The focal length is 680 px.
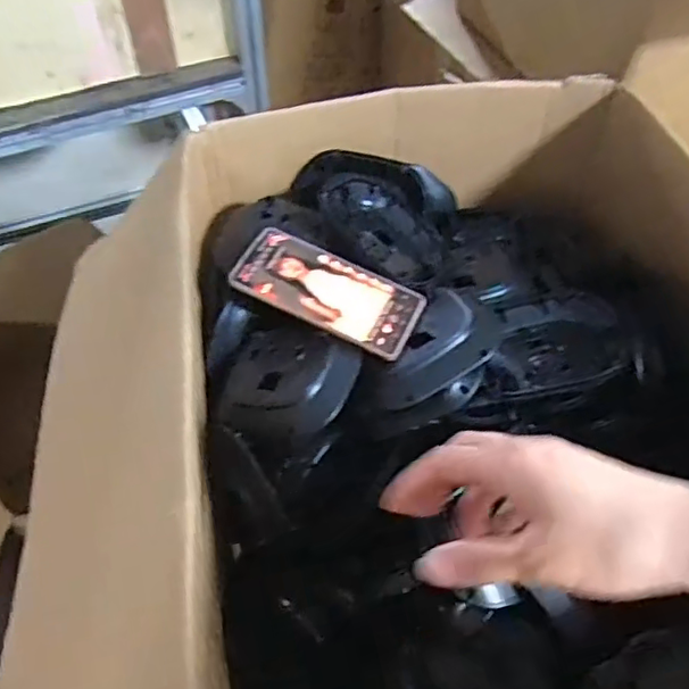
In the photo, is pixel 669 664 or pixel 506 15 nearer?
pixel 669 664

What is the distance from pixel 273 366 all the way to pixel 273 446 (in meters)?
0.075

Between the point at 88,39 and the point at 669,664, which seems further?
the point at 88,39

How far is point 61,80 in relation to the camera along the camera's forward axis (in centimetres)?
109.6

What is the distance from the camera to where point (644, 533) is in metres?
0.290

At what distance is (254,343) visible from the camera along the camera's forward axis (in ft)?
2.121

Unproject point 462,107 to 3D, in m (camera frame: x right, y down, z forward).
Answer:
(0.125, -0.251, 0.724)

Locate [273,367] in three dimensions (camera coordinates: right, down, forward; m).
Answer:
(-0.064, 0.021, 0.617)

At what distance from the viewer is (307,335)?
0.624 m

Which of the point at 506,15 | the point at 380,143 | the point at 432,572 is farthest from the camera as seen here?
the point at 506,15

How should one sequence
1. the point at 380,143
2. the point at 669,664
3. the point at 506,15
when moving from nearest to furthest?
the point at 669,664
the point at 380,143
the point at 506,15

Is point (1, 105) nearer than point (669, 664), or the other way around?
point (669, 664)

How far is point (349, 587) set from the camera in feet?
2.049

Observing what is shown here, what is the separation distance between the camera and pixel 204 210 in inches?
27.30

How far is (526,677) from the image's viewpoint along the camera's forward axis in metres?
0.577

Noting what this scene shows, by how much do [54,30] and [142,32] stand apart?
0.438 feet

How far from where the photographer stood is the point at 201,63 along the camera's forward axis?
44.46 inches

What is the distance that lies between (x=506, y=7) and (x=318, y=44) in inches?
14.62

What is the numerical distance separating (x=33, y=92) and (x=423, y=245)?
0.765 meters

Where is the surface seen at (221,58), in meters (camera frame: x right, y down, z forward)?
(-0.206, -0.478, 1.142)

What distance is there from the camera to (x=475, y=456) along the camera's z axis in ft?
1.144

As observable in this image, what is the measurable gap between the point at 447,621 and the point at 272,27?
1.025 meters

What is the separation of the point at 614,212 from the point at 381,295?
0.308m
